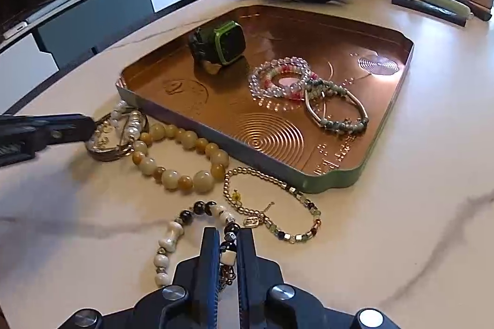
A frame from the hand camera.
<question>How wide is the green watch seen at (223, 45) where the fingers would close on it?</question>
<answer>58 millimeters.</answer>
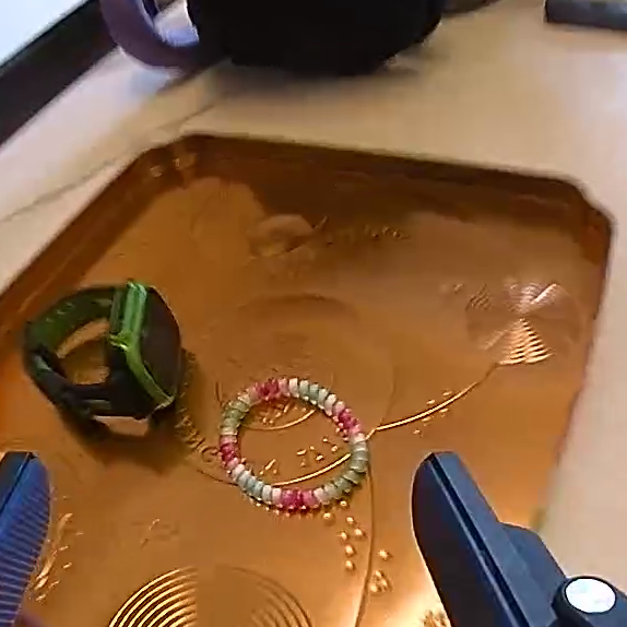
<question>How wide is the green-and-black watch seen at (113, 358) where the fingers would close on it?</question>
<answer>65 millimeters.</answer>
